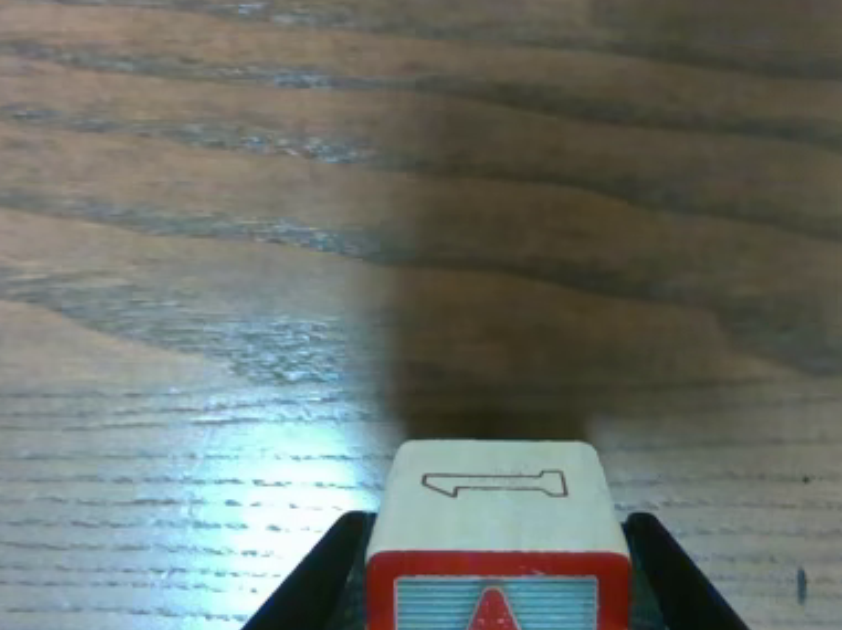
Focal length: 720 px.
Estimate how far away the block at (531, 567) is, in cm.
8.0
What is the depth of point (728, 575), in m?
0.120
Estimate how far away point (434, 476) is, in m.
0.095
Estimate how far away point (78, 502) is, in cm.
12.0
